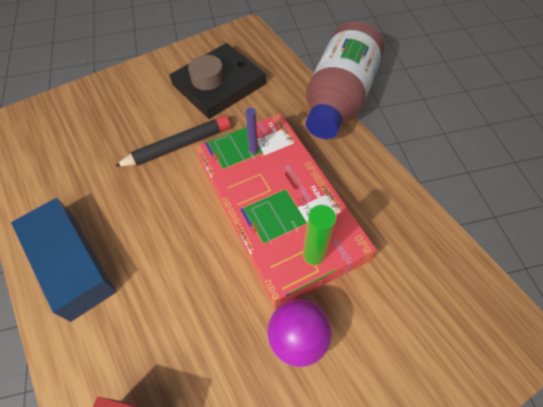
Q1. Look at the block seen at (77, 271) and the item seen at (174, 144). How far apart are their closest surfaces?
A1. 5.4 cm

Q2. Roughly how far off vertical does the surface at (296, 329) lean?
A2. 79°

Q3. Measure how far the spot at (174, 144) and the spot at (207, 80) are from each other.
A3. 7.3 cm

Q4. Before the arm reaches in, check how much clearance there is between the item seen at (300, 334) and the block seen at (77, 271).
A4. 12.0 cm

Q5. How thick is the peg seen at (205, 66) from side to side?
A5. 3.3 cm

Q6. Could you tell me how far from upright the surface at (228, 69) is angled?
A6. 90°

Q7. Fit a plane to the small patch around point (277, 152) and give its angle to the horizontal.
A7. 0°

